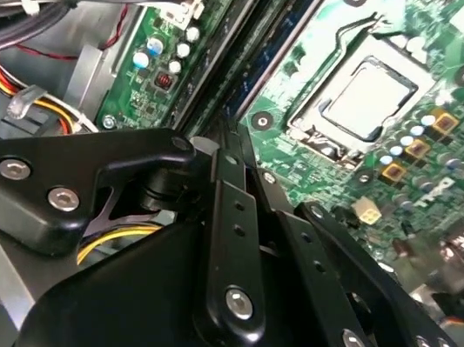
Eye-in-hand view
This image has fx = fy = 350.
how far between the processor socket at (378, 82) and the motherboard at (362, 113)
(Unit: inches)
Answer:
roughly 0.7 in
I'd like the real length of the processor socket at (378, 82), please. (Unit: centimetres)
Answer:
I'd put the processor socket at (378, 82) at 6.6 cm.
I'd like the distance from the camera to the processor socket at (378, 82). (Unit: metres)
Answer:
Its depth is about 0.173 m.
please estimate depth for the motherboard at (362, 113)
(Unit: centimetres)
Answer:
The motherboard at (362, 113) sits about 18.1 cm away.
